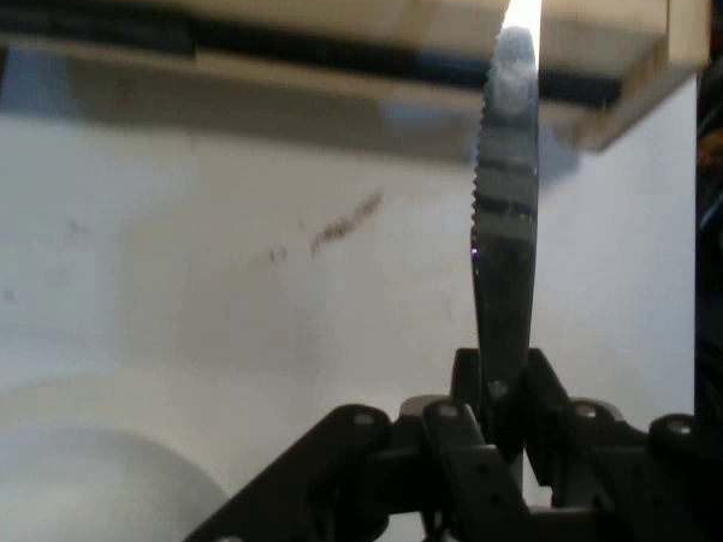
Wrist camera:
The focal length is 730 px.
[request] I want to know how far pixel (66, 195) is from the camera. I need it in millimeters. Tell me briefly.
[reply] The depth is 365 millimeters.
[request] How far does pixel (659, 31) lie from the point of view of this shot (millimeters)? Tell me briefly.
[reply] The depth is 276 millimeters.
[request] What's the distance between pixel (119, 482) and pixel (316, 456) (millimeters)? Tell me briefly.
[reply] ~238 millimeters
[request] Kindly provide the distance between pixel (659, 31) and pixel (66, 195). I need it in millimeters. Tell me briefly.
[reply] My estimate is 278 millimeters.
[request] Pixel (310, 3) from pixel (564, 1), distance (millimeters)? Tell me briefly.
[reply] Roughly 95 millimeters in a straight line.
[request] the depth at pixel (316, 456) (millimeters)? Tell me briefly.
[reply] Somewhere near 127 millimeters.
